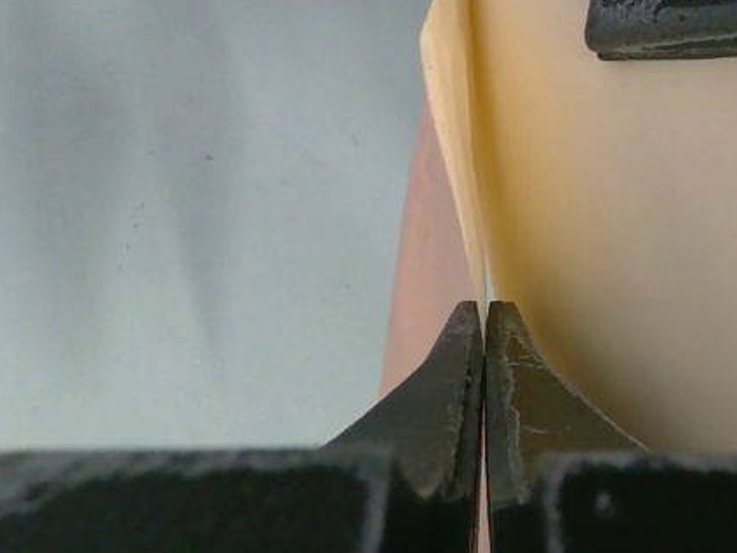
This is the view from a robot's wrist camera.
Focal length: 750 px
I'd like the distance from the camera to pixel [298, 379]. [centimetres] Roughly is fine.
44 centimetres

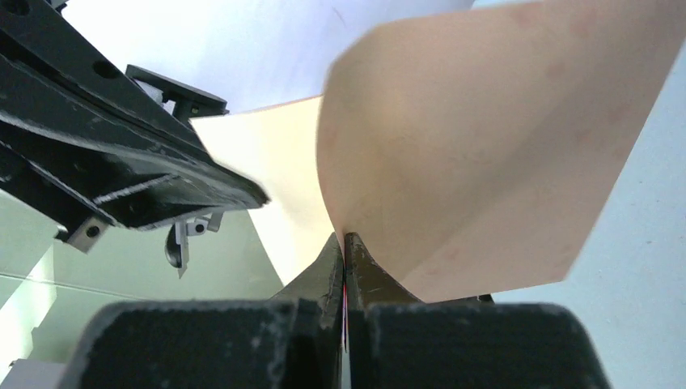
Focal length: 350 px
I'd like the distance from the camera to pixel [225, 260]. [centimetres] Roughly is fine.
158 centimetres

